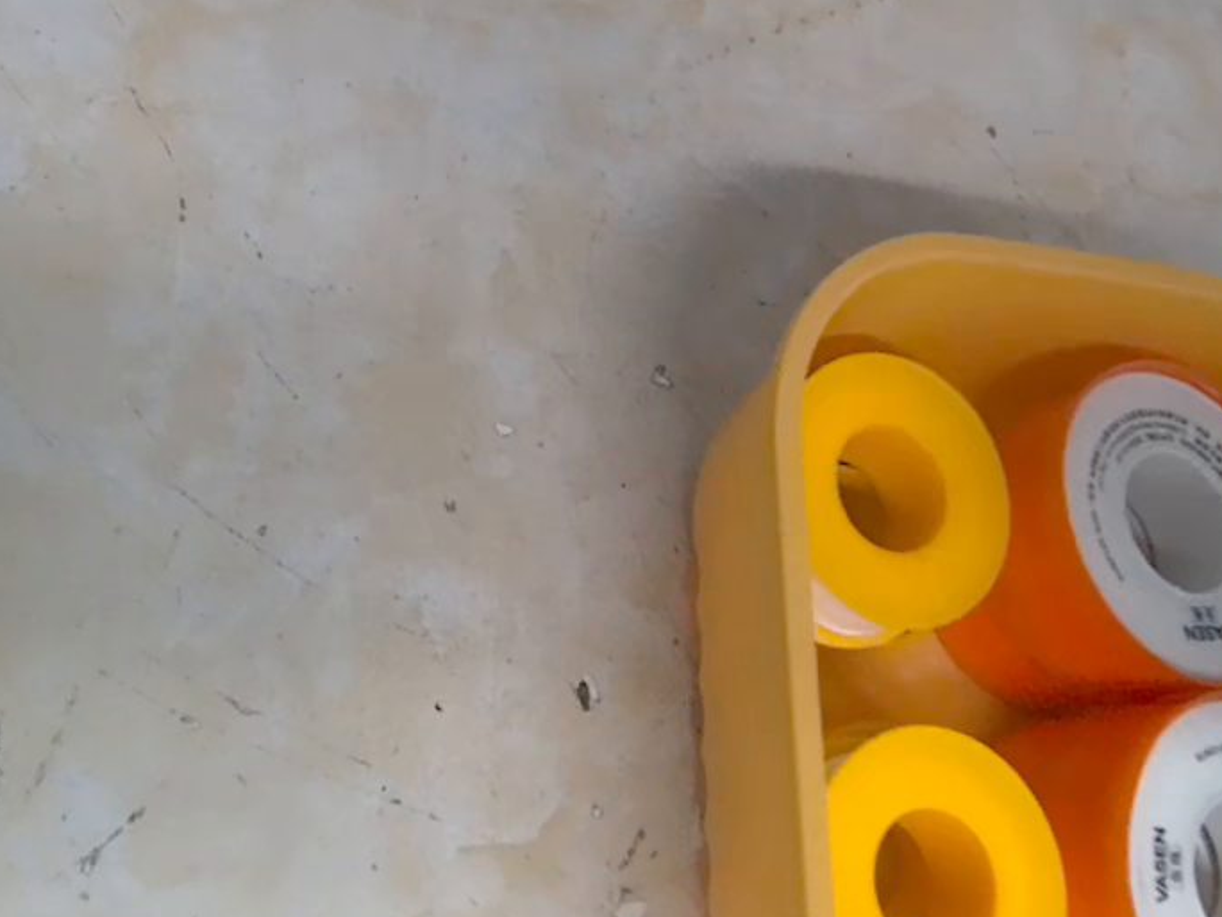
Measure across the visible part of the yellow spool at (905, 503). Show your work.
Actual size ≈ 5.7 cm
Edges: (893, 355), (917, 629)
Size in pixels = √((917 - 893)² + (629 - 355)²) = 275 px
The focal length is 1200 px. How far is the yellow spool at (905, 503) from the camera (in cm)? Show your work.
Distance = focal length · actual size / size in pixels = 1200 · 5.7 / 275 = 24.9 cm
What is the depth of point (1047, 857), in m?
0.248
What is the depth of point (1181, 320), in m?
0.279
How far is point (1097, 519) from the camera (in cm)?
26.4
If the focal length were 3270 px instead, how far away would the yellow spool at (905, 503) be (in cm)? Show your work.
Distance = focal length · actual size / size in pixels = 3270 · 5.7 / 275 = 67.8 cm
